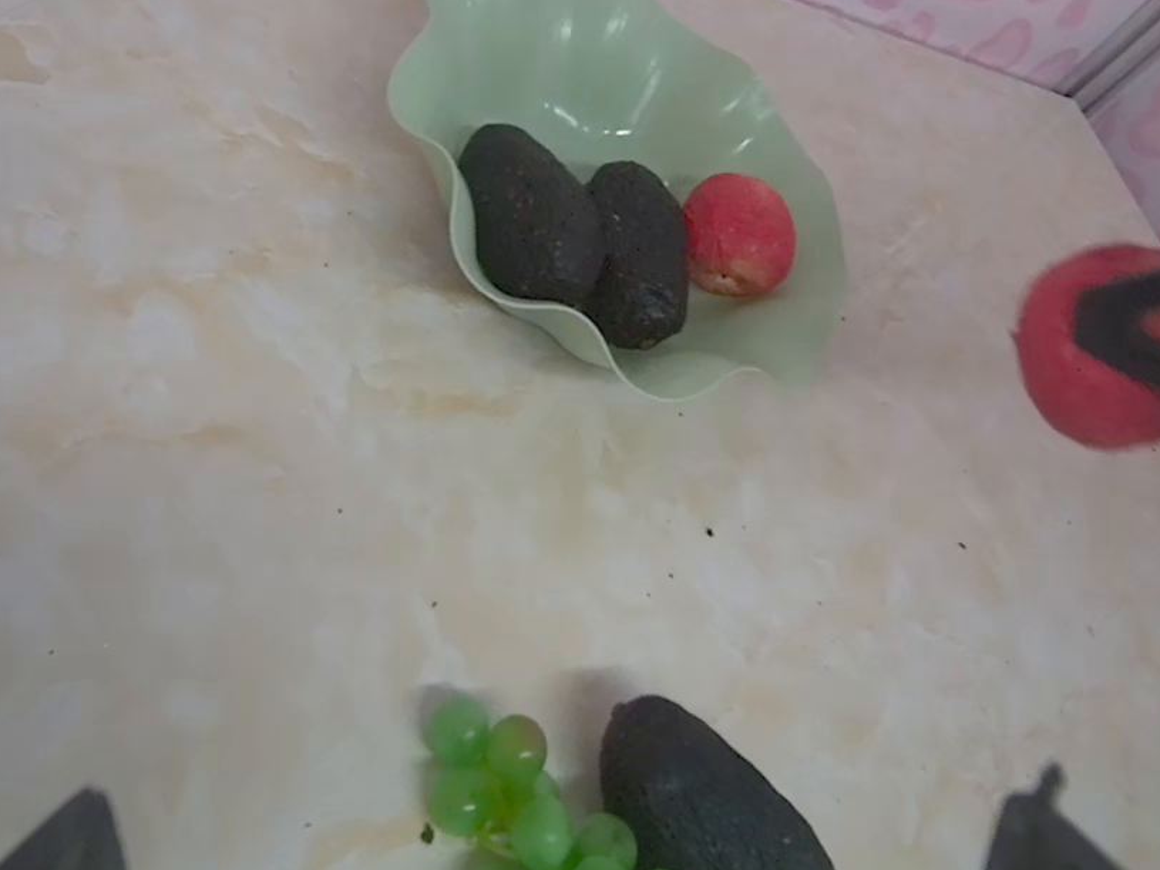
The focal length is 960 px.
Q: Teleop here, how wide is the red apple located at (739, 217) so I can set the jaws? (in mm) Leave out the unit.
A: 48
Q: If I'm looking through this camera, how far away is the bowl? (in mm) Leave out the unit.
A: 479
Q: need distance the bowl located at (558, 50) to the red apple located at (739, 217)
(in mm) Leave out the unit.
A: 125
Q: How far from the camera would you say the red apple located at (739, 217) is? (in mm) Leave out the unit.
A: 431
